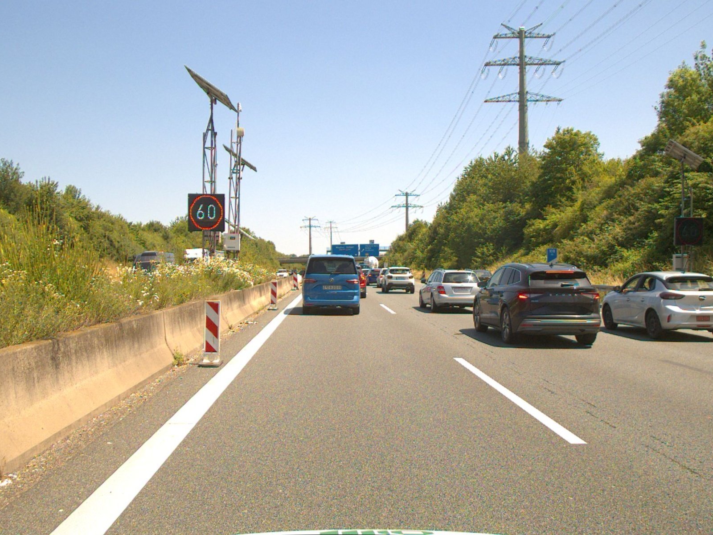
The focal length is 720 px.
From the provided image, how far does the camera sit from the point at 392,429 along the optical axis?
271 inches

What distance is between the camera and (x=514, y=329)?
47.8 feet

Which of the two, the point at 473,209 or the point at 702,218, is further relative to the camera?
the point at 473,209

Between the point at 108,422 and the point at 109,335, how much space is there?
1533mm

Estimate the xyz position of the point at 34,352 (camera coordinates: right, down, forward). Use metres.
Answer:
(-2.75, 0.69, 6.08)

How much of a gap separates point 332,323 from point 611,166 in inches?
1950

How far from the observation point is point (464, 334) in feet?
54.3

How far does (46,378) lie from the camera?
6.25m

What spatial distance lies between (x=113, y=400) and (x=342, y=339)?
794 cm

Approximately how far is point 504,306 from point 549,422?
8.21 m

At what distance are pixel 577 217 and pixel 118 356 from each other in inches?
2069

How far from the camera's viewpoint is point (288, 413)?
7461mm

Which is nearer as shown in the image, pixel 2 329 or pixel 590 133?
pixel 2 329

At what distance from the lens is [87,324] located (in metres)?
8.02

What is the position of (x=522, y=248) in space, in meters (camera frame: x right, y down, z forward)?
(16.08, -1.81, 70.41)

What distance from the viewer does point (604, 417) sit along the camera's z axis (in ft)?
24.3

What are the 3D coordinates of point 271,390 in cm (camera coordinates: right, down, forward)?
(-104, 144, 882)

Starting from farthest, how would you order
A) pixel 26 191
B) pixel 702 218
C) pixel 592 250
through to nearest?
pixel 26 191 → pixel 592 250 → pixel 702 218

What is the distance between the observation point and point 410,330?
679 inches

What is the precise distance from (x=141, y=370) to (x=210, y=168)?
14.3 metres

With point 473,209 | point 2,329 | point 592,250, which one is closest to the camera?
point 2,329

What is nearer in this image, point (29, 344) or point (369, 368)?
point (29, 344)

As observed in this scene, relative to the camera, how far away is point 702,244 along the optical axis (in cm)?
3450
